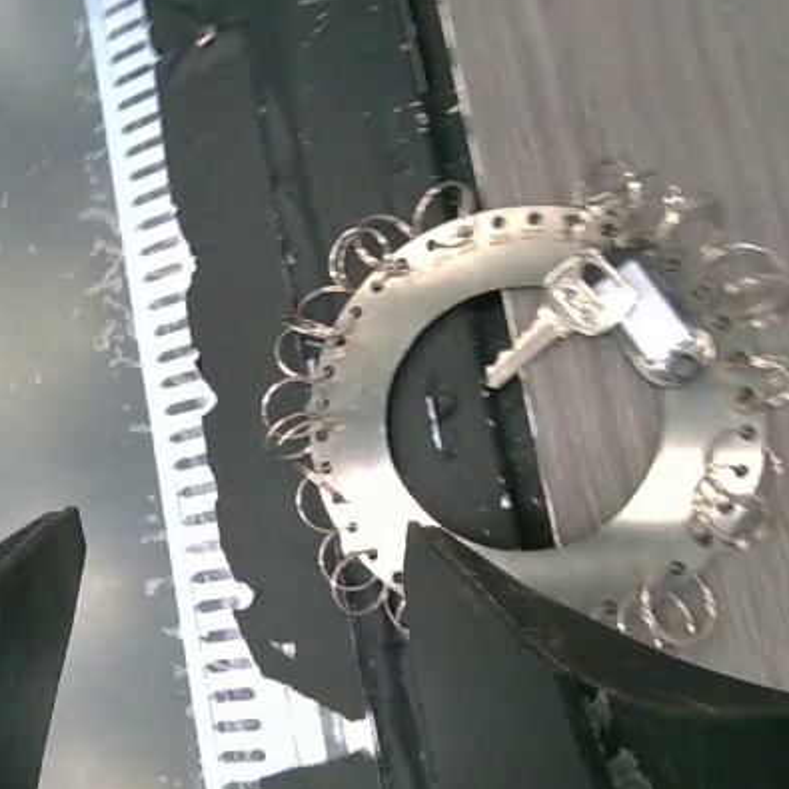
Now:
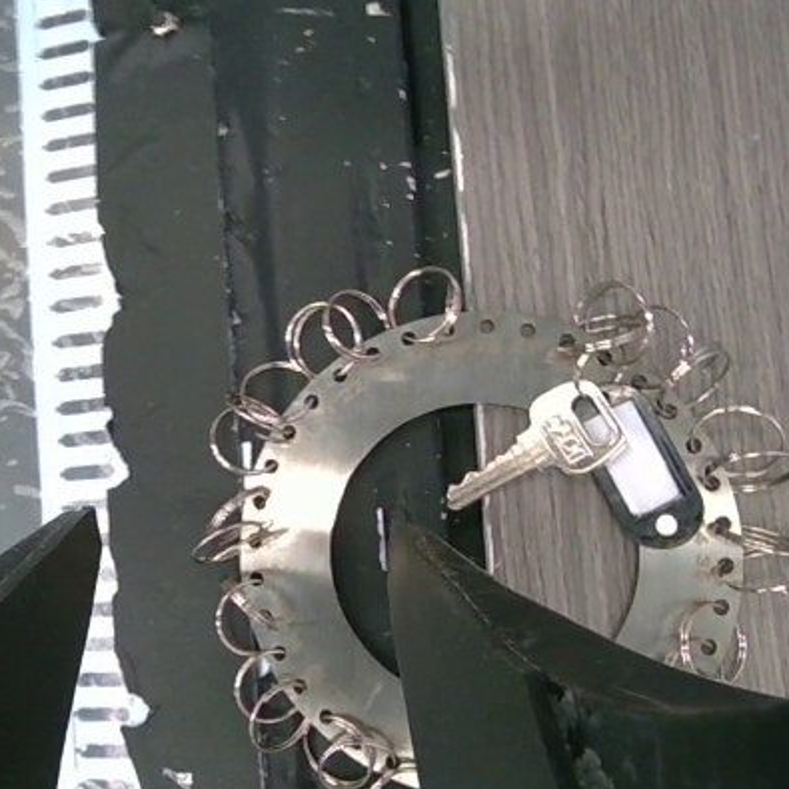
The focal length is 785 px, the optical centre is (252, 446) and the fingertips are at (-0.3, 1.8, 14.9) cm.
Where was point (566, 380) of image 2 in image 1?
[573, 254]
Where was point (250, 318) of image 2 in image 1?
[302, 256]
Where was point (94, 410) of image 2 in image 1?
[186, 354]
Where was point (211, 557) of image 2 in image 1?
[288, 455]
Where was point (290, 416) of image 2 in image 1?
[340, 327]
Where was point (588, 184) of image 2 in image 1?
[577, 85]
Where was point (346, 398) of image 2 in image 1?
[385, 304]
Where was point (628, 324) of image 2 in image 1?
[626, 196]
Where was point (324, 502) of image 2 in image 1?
[377, 394]
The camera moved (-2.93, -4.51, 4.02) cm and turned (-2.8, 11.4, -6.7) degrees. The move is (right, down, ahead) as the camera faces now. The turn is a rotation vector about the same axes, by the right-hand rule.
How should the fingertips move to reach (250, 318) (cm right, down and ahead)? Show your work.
Match in image 1: (302, 256)
Lens distortion: small
Corrected for the turn = (302, 256) rotated by (2.8, -11.4, 6.7) degrees = (170, 212)
Shift in y = 212 - 318 = -106 px
Pixels from centre = 212 - 446 = -234 px
Depth = (focal length · move down - pixels from centre · move ahead) / shift = (785 · (-4.51) - (-234) · 4.02) / (-106) = (-3540.35 - (-940.68)) / (-106) = -2599.67 / (-106) = 24.5 cm
Right of the camera = (x - centre x) · depth / focal length = (250 - 252) · 24.5 / 785 = -0.1 cm
Down from the camera = (y - centre y) · depth / focal length = (318 - 446) · 24.5 / 785 = -4.0 cm
Offset = (right, down, depth) - fingertips = (-0.1, -4.0, 24.5) - (-0.3, 1.8, 14.9) = (0.2, -5.8, 9.6) cm
If I closed now, would that point be between the fingertips? no
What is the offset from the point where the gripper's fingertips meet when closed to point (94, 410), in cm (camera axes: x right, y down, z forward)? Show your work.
Match in image 1: (186, 354)
Lens distortion: small
Corrected for the turn = (186, 354) rotated by (2.8, -11.4, 6.7) degrees = (37, 294)
Shift in y = 294 - 410 = -116 px
Pixels from centre = 294 - 446 = -152 px
Depth = (focal length · move down - pixels from centre · move ahead) / shift = (785 · (-4.51) - (-152) · 4.02) / (-116) = (-3540.35 - (-611.04)) / (-116) = -2929.31 / (-116) = 25.3 cm
Right of the camera = (x - centre x) · depth / focal length = (94 - 252) · 25.3 / 785 = -5.1 cm
Down from the camera = (y - centre y) · depth / focal length = (410 - 446) · 25.3 / 785 = -1.2 cm
Offset = (right, down, depth) - fingertips = (-5.1, -1.2, 25.3) - (-0.3, 1.8, 14.9) = (-4.8, -3.0, 10.4) cm
If I closed now, would that point be between the fingertips? no
